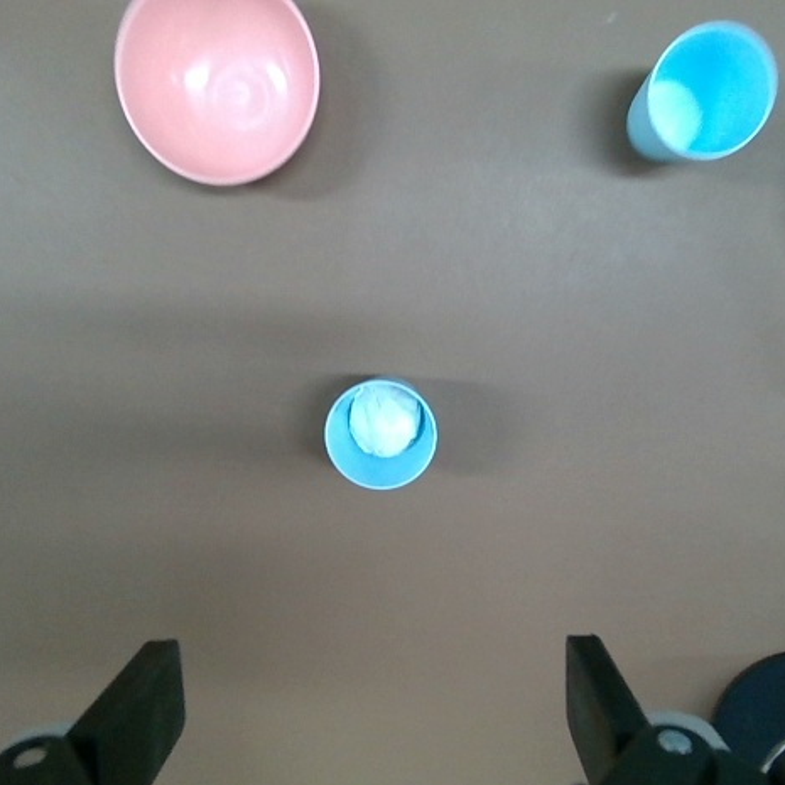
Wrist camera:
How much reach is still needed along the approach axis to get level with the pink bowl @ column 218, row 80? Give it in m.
0.328
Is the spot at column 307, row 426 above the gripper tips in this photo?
yes
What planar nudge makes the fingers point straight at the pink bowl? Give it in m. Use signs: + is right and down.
(-0.128, -0.255)
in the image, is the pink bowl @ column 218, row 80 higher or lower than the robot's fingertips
higher
